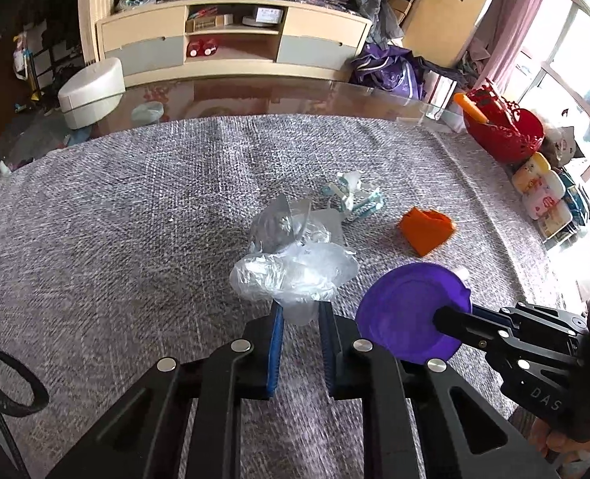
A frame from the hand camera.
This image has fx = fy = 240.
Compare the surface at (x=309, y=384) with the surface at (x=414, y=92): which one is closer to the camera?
the surface at (x=309, y=384)

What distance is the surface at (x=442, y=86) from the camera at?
about 114.4 cm

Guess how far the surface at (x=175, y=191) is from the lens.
about 17.5 cm

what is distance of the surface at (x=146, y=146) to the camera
about 19.3 cm

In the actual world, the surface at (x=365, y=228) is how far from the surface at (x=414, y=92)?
about 151.7 cm

